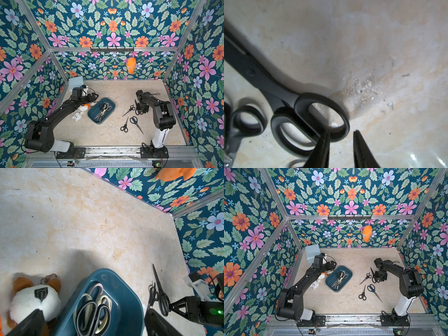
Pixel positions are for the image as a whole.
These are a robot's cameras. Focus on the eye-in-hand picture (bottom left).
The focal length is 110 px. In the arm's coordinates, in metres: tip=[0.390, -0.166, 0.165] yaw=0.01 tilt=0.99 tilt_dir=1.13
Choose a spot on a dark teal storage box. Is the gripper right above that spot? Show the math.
Dark teal storage box: at (125, 314)
Spot straight below the gripper: (52, 306)
Error right in the image ≈ 0.163 m
Error up in the image ≈ -0.021 m
Image right, in the arm's axes = (cos(yaw), sin(yaw)) = (cos(0.01), sin(0.01)) = (1.000, 0.010)
Image up, in the arm's axes = (-sin(yaw), cos(yaw)) = (-0.010, 1.000)
Move = error right × image right + error up × image up = 0.163 × (1.000, 0.010) + (-0.021) × (-0.010, 1.000) = (0.163, -0.019) m
Goal = tip + move = (0.390, -0.166) + (0.163, -0.019) = (0.553, -0.185) m
Length of the move = √(0.163² + (-0.019)²) = 0.164 m
Lined up (within 0.02 m)? 0.164 ≥ 0.02, so no
